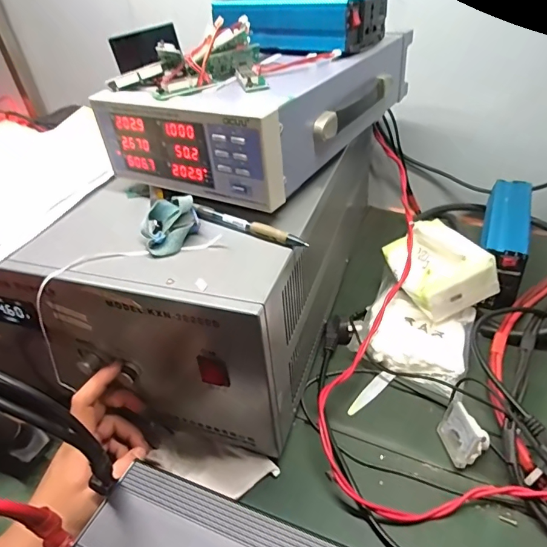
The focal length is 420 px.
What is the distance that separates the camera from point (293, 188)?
407 millimetres

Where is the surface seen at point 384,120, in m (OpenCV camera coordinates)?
(0.186, -0.257, 0.708)

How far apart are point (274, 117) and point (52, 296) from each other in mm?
254

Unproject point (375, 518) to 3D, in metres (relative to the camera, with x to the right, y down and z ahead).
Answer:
(0.092, 0.221, 0.382)

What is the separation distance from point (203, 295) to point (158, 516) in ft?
0.547

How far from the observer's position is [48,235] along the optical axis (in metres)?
0.429

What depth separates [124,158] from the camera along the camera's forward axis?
1.504ft

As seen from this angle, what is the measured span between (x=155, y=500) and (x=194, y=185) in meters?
0.278

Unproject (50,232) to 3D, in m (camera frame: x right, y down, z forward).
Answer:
(-0.229, -0.042, 0.433)

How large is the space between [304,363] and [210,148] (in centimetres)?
26.2

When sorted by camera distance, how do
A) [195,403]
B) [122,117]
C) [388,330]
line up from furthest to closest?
[388,330] > [195,403] > [122,117]

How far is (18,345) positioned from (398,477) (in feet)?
1.384

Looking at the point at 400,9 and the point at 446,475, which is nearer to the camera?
the point at 446,475

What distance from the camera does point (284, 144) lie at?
1.278 feet

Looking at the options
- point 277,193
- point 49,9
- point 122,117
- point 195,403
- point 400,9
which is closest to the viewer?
point 277,193

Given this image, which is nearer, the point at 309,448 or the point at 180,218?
the point at 180,218

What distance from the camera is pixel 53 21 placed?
1.081 meters

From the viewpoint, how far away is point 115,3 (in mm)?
1069

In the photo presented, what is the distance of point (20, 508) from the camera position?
27.0 cm

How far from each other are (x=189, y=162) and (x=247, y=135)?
84 millimetres

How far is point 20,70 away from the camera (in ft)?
3.674

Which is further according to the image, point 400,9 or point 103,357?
point 400,9

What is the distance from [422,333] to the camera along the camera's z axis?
50.5 centimetres
